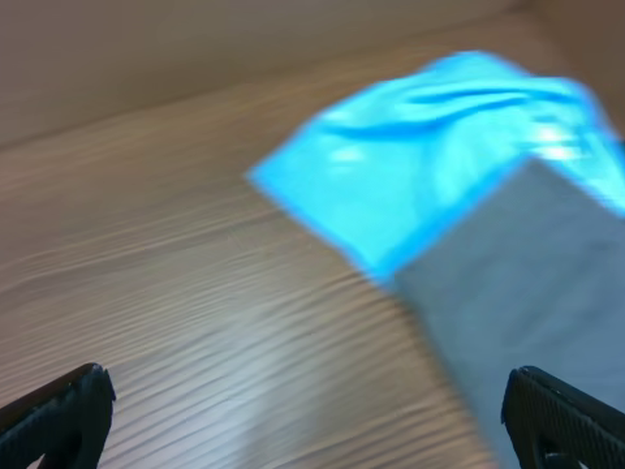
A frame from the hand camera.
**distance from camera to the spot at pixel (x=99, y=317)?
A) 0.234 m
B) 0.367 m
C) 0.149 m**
B

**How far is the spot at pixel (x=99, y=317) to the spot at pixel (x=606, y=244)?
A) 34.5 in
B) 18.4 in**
B

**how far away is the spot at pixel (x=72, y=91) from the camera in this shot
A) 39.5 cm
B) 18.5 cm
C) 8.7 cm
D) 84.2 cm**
A

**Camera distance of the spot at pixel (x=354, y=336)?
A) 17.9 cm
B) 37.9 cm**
B

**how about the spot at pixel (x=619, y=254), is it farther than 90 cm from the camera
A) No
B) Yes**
A

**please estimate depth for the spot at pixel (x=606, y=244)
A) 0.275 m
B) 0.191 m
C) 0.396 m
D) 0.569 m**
C

